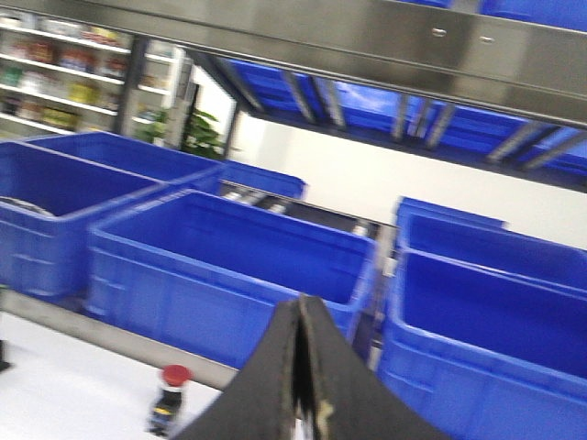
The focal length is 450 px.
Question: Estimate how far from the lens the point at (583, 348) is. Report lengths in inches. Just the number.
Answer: 32.4

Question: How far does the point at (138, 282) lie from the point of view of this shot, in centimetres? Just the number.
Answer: 68.3

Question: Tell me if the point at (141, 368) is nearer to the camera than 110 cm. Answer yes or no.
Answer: yes

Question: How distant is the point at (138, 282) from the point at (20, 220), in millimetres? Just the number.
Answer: 214

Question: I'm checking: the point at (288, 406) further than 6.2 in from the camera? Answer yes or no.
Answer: no

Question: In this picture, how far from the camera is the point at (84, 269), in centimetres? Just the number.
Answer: 78.4

